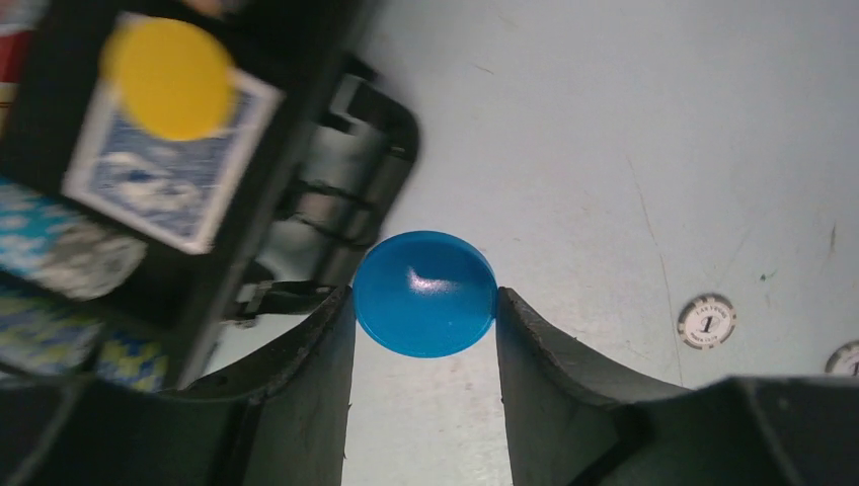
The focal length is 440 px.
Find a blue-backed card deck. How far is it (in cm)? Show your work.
Location: (159, 182)
Edge pixels: (90, 104), (242, 175)
Apparent size = √((242 - 90)² + (175 - 104)²) = 168 px
True size ≈ 7.4 cm
Distance from the camera = focal length · true size / apparent size = 440 · 7.4 / 168 = 19.4 cm
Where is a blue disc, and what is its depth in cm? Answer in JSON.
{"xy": [424, 278], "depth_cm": 14.9}
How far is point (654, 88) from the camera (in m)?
0.26
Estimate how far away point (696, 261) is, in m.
0.29
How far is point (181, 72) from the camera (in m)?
0.19
